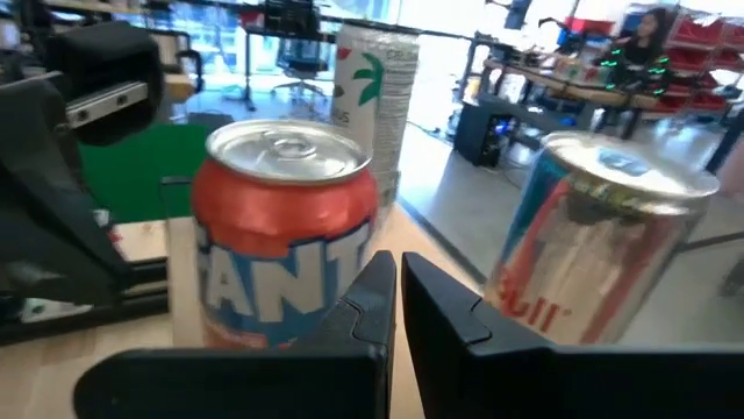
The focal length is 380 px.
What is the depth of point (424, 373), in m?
0.080
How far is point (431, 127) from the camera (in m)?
3.987
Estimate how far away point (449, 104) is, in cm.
401.9
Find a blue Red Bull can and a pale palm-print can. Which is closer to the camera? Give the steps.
Blue Red Bull can: pixel (613, 205), depth: about 10.8 cm
Pale palm-print can: pixel (376, 45), depth: about 22.8 cm
Comparison: 10.8 < 22.8
Closer: blue Red Bull can
